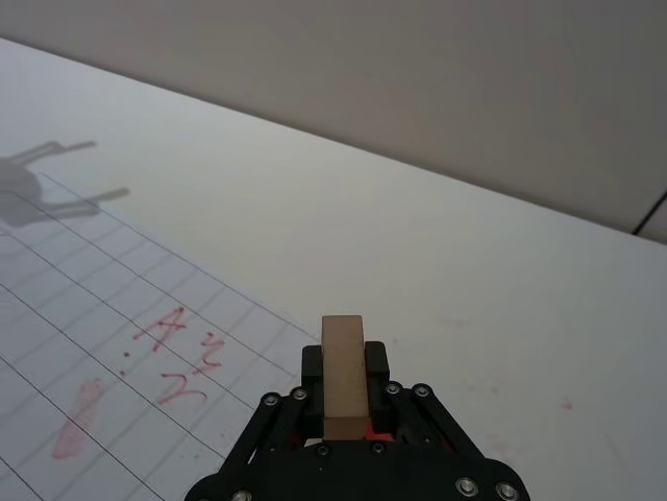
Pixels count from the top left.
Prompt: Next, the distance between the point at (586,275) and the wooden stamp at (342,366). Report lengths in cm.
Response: 28.2 cm

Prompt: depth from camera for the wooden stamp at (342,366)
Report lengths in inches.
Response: It's about 6.1 in away.

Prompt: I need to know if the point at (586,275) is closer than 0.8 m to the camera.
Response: Yes.

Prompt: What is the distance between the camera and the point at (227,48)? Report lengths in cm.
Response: Roughly 42.9 cm from the viewpoint.

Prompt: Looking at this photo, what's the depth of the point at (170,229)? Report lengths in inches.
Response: It's about 12.4 in away.

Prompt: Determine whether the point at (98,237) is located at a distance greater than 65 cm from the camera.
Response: No.

